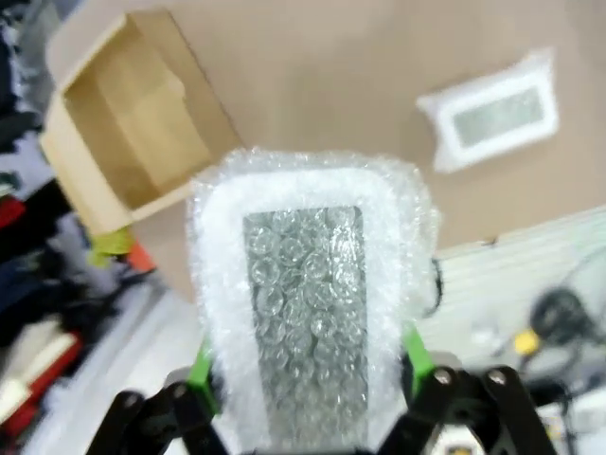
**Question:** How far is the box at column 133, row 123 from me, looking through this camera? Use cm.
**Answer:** 48.2 centimeters

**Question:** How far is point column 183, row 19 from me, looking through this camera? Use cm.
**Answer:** 38.4 centimeters

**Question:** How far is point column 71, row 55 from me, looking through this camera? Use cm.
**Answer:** 43.7 centimeters

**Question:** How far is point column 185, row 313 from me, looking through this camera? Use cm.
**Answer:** 175.7 centimeters

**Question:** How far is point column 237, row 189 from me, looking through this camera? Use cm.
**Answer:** 10.4 centimeters

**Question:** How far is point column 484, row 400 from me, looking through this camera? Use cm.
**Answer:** 8.5 centimeters

